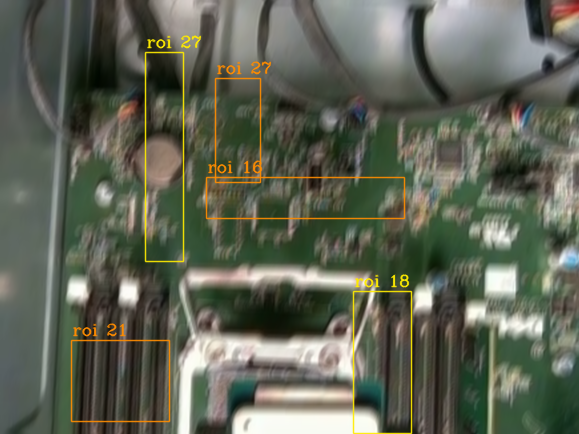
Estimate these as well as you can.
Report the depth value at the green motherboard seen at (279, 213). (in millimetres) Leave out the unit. 223
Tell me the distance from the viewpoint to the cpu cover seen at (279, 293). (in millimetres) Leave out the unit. 221
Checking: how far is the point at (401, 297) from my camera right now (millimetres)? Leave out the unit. 207
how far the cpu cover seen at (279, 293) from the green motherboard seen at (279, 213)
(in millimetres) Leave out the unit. 34
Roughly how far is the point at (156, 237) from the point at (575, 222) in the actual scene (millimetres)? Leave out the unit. 177
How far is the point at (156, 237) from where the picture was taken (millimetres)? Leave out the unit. 221
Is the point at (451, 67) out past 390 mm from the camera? no
